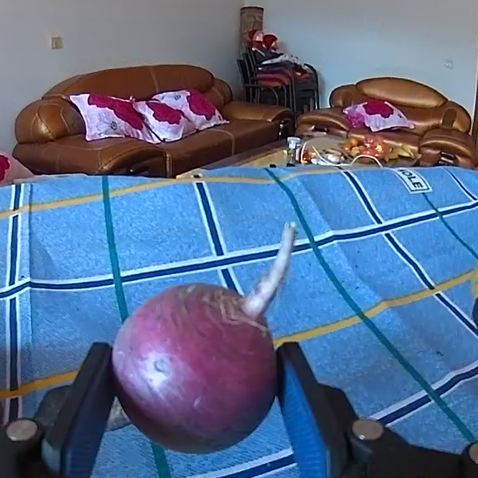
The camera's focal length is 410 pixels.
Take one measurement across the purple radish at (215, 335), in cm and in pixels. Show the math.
Actual size ≈ 4.0 cm
Edge pixels: (122, 324), (273, 343)
Size in pixels = sqrt((273 - 122)^2 + (343 - 324)^2) = 152 px
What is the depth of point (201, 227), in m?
0.31
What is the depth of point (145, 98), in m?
2.77
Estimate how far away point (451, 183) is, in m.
0.38
